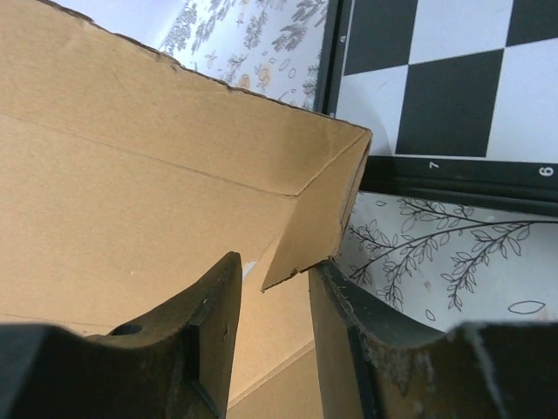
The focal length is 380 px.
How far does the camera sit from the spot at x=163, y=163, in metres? 0.161 m
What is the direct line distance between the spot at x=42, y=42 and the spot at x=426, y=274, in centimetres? 16.3 cm
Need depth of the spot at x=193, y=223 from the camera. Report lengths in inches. 7.5 in
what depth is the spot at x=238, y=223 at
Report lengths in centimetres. 19.4 cm
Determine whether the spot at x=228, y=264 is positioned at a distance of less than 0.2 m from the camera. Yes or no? Yes
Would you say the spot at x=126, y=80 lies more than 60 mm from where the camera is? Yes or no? Yes
